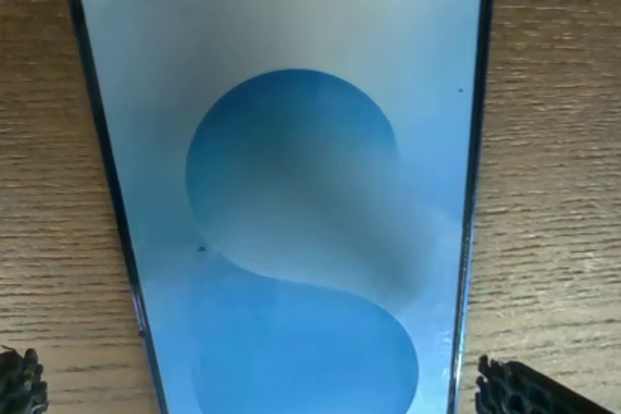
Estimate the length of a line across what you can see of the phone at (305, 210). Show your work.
Real span ≈ 8.0 cm
Edge pixels: (115, 210), (472, 210)
Apparent span = 472 - 115 = 357 px
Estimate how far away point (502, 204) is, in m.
0.113
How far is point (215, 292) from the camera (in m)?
0.112
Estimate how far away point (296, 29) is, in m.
0.091
